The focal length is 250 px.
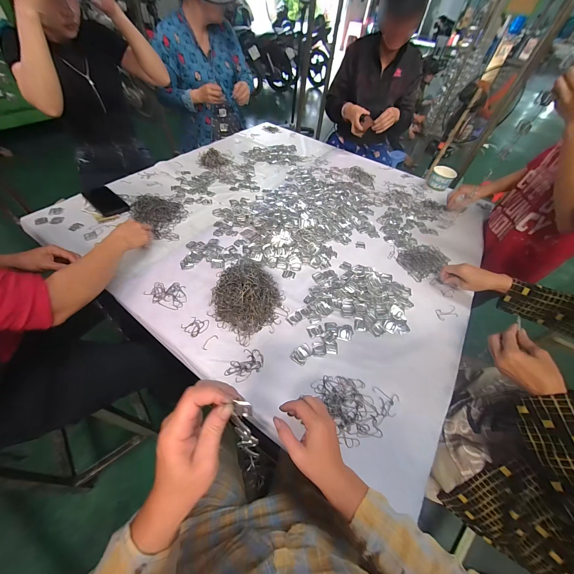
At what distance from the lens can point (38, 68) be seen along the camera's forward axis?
689 mm

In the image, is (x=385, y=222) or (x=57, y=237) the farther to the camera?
(x=385, y=222)

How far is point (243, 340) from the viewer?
560mm

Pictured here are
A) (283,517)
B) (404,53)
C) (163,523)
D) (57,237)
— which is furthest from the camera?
(404,53)

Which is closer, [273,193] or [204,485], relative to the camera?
[204,485]

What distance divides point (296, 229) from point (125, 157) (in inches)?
32.41

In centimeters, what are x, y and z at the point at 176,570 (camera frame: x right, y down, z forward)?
(-16.9, 43.2, 37.7)

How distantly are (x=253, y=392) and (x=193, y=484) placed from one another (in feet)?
0.862

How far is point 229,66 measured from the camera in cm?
122.8

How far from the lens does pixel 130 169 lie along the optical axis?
1034 millimetres

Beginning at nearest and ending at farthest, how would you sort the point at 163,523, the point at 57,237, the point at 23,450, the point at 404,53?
the point at 163,523
the point at 57,237
the point at 23,450
the point at 404,53

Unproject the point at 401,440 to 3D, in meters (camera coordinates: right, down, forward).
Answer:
(0.214, 0.286, 0.460)

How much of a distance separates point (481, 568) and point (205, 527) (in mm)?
1120

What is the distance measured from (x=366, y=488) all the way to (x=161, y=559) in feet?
0.827

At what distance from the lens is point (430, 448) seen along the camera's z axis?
449mm

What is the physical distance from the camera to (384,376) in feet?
1.759

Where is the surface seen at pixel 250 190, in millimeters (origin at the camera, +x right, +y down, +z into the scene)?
(-141, -375, 957)

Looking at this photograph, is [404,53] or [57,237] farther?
[404,53]

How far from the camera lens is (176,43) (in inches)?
42.01

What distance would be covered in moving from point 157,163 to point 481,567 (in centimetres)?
196.1

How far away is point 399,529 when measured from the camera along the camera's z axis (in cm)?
30.0

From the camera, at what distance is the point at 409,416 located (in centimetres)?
48.2

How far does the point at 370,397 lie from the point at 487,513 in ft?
1.025
